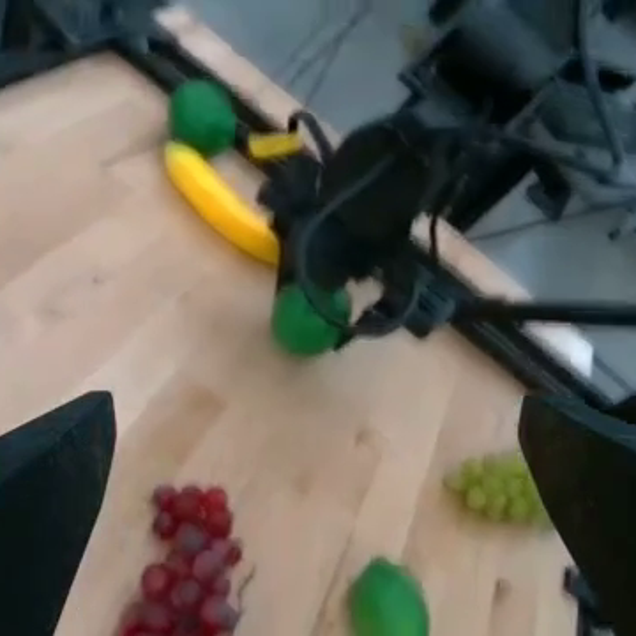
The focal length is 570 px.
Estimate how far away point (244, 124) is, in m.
0.67
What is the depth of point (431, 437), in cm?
54.9
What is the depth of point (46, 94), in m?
0.56
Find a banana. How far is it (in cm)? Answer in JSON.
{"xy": [218, 204], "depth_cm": 54.9}
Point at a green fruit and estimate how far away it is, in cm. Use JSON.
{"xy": [387, 606], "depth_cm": 38.7}
